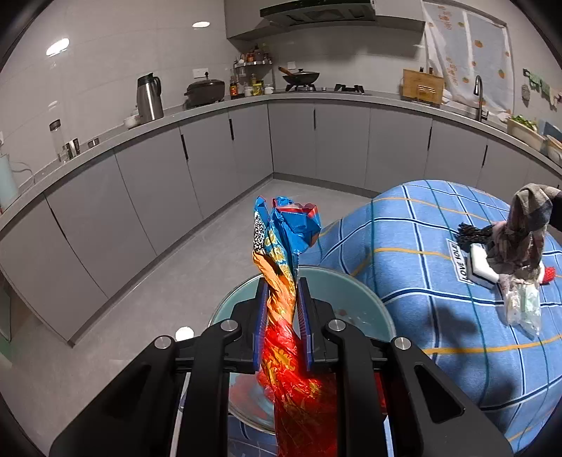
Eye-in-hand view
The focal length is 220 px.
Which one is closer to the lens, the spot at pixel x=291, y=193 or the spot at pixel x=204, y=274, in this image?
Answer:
The spot at pixel x=204, y=274.
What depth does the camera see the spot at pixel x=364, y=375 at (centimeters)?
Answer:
Roughly 5.2 centimetres.
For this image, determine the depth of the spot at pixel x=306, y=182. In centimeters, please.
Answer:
Roughly 180.6 centimetres.
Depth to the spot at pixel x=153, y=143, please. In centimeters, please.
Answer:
Roughly 87.6 centimetres.
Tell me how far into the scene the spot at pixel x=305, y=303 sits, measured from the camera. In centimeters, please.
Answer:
Roughly 9.6 centimetres.
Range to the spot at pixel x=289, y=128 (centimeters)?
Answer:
Roughly 158.3 centimetres.
